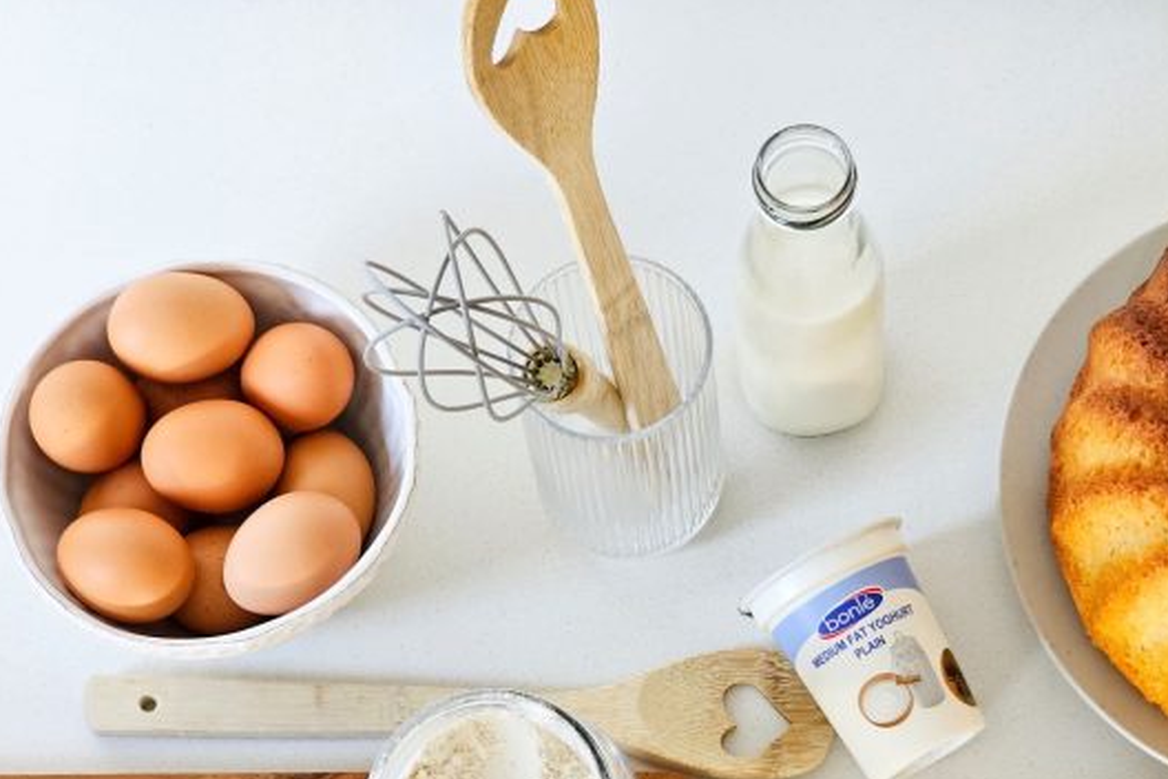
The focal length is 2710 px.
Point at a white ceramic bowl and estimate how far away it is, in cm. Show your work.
Position in the image: (63, 487)
Opposite edges: (5, 518), (412, 403)
Size in pixels = √((412 − 5)² + (518 − 403)²) = 423 px
Physical size ≈ 16.5 cm
Distance from the camera = focal length × physical size / size in pixels = 2710 × 16.5 / 423 = 105.7 cm
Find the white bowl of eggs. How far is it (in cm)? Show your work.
Position in the image: (204, 459)
Opposite edges: (14, 534), (403, 388)
Size in pixels = √((403 − 14)² + (534 − 388)²) = 415 px
Physical size ≈ 16.1 cm
Distance from the camera = focal length × physical size / size in pixels = 2710 × 16.1 / 415 = 105.1 cm
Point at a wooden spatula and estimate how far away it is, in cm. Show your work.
Position in the image: (377, 707)
Opposite edges: (85, 700), (828, 726)
Size in pixels = √((828 − 85)² + (726 − 700)²) = 743 px
Physical size ≈ 29.5 cm
Distance from the camera = focal length × physical size / size in pixels = 2710 × 29.5 / 743 = 107.6 cm
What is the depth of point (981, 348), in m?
1.147
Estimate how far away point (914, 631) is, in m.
1.049
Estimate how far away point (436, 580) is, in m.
1.117
